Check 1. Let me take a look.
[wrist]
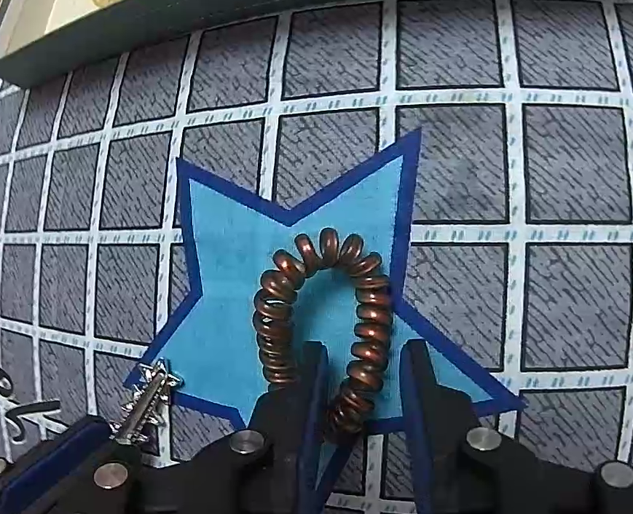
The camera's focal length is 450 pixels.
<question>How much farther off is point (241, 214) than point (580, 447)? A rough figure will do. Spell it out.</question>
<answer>Thirty-nine millimetres.</answer>
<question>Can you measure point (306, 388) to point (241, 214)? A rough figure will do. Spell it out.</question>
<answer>Sixty-seven millimetres.</answer>
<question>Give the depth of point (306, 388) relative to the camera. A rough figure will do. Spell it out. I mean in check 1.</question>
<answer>One hundred one millimetres.</answer>
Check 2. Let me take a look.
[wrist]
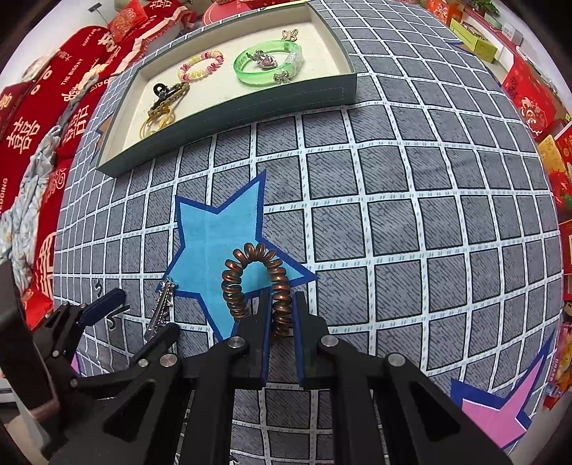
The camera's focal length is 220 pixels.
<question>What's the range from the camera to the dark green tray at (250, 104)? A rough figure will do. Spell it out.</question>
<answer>One hundred forty-seven millimetres.</answer>
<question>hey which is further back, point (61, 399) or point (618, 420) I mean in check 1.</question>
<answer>Point (61, 399).</answer>
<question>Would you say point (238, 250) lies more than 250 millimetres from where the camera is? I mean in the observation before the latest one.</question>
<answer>No.</answer>
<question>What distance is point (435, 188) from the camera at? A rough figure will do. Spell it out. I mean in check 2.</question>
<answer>One hundred twenty-nine millimetres.</answer>
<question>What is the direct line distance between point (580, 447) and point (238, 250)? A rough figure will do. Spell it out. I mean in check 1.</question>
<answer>One hundred twenty-five millimetres.</answer>
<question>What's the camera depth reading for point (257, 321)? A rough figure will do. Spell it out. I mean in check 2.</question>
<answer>Ninety-five millimetres.</answer>
